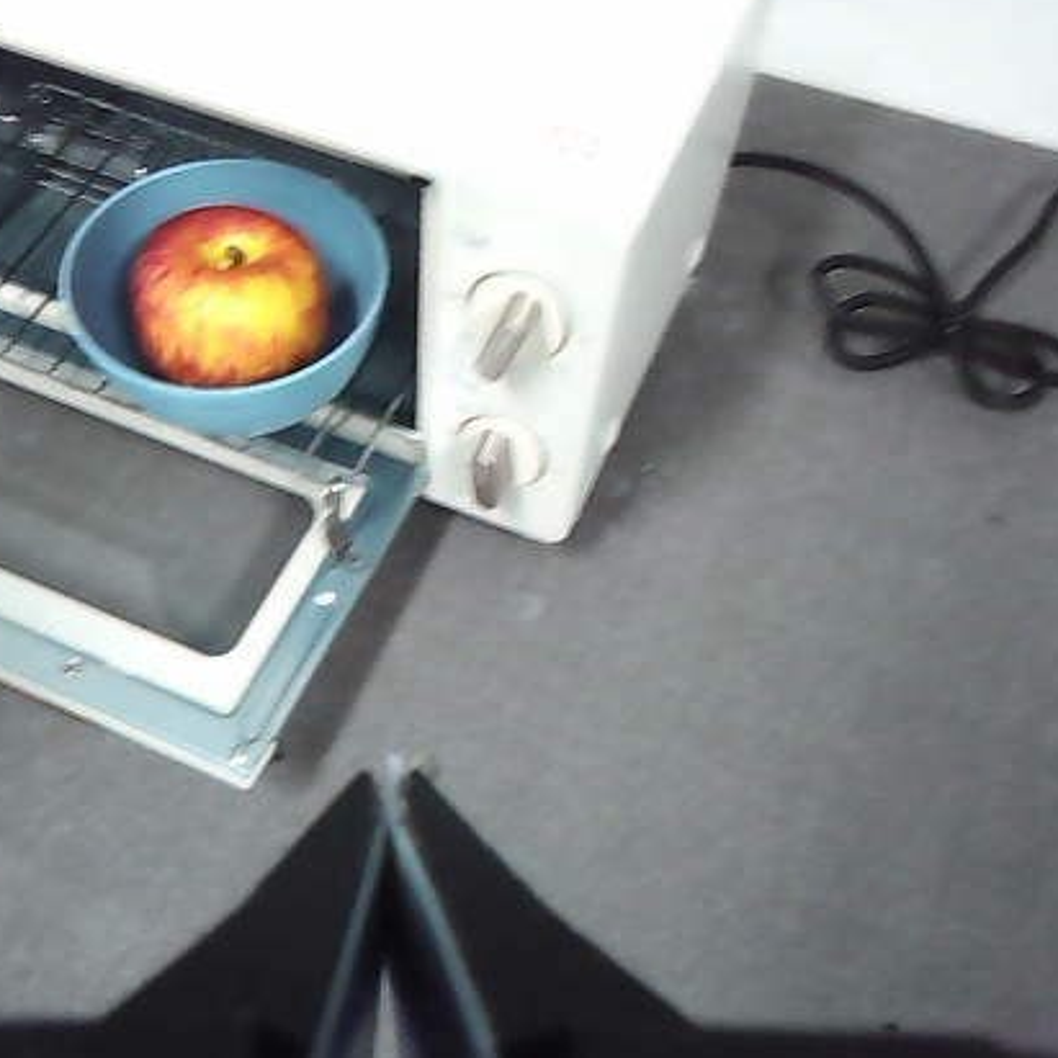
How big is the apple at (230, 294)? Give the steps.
Real size ≈ 7.1 cm
Edge pixels: (132, 306), (324, 284)
Size in pixels = √((324 − 132)² + (306 − 284)²) = 193 px
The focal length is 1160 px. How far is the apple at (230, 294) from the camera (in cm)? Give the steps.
Distance = focal length × real size / size in pixels = 1160 × 7.1 / 193 = 42.7 cm
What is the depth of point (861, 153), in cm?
68.3
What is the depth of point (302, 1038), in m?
0.075
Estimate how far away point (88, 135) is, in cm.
57.0
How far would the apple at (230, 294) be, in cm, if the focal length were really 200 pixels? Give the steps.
Distance = focal length × real size / size in pixels = 200 × 7.1 / 193 = 7.4 cm
